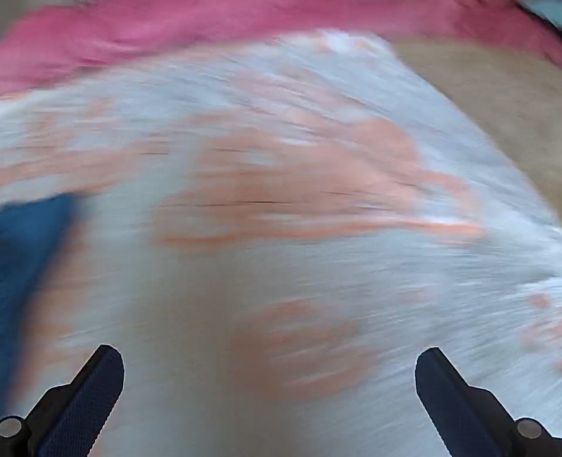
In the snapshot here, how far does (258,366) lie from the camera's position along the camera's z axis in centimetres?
17.7

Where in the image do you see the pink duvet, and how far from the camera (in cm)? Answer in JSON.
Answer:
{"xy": [273, 9], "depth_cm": 63.7}

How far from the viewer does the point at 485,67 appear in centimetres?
51.8

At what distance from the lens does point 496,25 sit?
0.644 m

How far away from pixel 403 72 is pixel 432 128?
18.0 centimetres

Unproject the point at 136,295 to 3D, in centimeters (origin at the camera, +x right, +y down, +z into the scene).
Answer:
(-9.4, 4.3, 21.9)

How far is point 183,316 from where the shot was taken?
0.204 meters

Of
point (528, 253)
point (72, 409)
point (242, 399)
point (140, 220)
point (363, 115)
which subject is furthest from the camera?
point (363, 115)

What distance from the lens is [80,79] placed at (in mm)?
593

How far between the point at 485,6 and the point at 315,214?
0.803 metres

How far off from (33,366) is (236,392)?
0.444ft

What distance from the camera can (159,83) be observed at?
499 mm

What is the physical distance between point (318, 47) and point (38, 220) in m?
0.482

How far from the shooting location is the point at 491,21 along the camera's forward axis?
644 millimetres

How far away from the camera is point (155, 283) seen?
0.225 m

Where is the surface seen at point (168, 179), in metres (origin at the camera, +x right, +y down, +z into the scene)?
(-0.098, -0.044, 0.307)

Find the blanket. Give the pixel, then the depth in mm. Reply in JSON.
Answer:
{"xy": [273, 275], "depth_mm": 222}

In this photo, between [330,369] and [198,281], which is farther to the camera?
[198,281]

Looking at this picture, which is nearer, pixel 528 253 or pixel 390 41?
pixel 528 253
